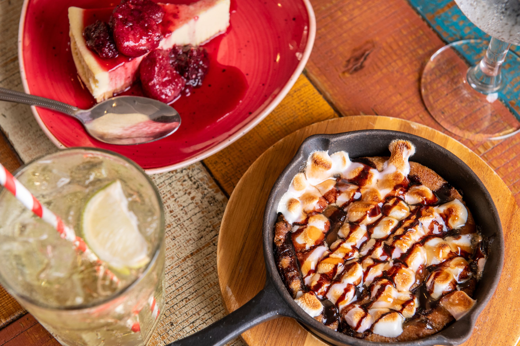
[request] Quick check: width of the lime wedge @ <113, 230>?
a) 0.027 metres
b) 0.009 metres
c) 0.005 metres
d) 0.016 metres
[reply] a)
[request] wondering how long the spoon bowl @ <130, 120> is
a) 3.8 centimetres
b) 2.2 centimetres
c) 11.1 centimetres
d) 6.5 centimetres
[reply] d)
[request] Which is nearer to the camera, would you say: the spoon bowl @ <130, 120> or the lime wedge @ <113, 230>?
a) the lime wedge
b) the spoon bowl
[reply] a)
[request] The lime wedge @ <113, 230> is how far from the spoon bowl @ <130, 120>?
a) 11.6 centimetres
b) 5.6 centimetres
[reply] a)
